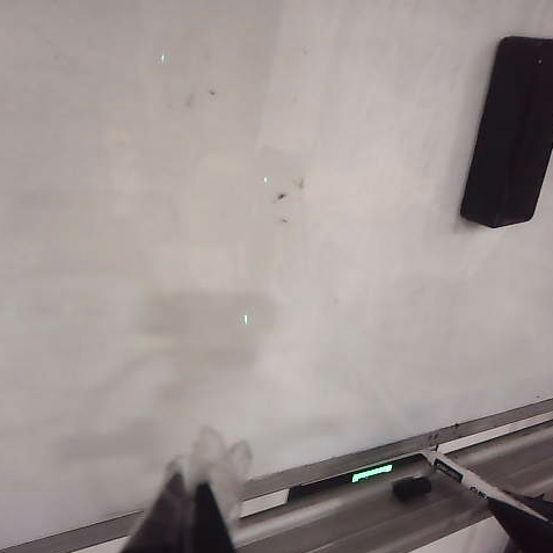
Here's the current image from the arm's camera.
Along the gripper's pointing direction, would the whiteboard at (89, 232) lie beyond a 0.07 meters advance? yes
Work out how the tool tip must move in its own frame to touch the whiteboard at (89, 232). Measured from the fingertips in gripper coordinates, the whiteboard at (89, 232) lies 0.058 meters to the left, 0.077 meters up and 0.086 meters forward.
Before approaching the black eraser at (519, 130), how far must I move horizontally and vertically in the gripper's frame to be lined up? Move the gripper 0.197 meters to the right and 0.106 meters up.
